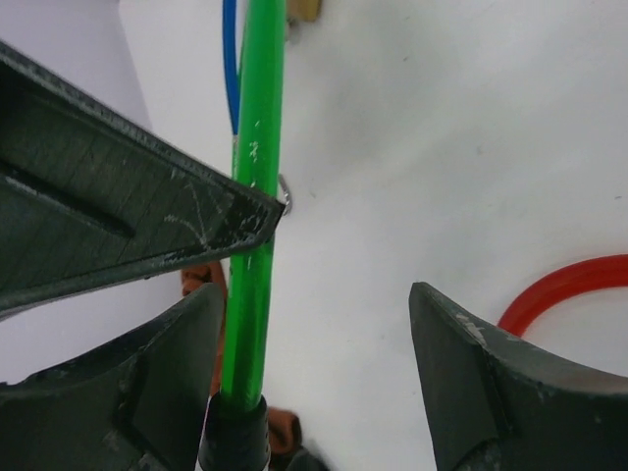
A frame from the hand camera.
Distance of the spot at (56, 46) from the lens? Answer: around 71.3 centimetres
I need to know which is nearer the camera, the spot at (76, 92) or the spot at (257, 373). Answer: the spot at (76, 92)
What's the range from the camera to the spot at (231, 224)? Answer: around 11.1 centimetres
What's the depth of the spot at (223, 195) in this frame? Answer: around 11.1 centimetres
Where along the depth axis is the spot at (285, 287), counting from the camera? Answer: around 42.2 centimetres
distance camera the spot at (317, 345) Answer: around 39.1 centimetres
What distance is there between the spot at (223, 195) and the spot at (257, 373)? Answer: around 5.2 centimetres
